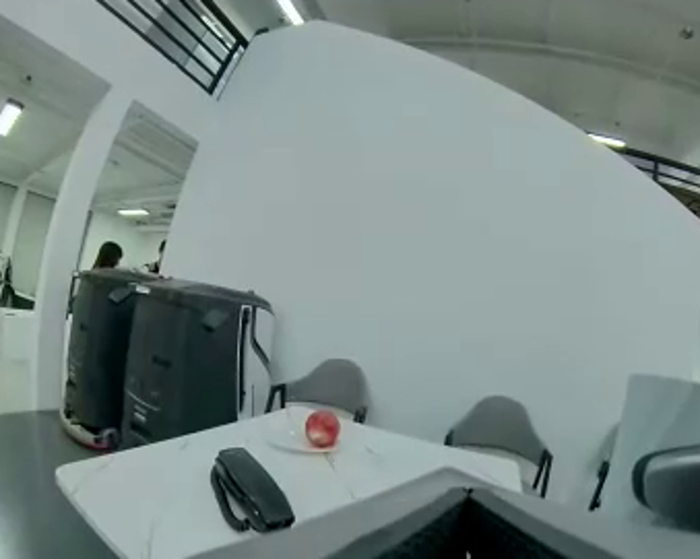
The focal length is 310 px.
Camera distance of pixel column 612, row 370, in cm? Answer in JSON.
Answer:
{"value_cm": 115.2}
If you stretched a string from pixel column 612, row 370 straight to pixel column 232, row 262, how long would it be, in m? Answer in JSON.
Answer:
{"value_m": 2.509}
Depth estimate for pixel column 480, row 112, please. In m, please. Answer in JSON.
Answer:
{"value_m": 1.797}
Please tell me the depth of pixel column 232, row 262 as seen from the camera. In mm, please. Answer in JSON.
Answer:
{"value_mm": 2334}
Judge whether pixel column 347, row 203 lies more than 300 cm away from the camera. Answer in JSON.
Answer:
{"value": false}
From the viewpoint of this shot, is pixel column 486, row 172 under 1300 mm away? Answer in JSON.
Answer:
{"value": false}
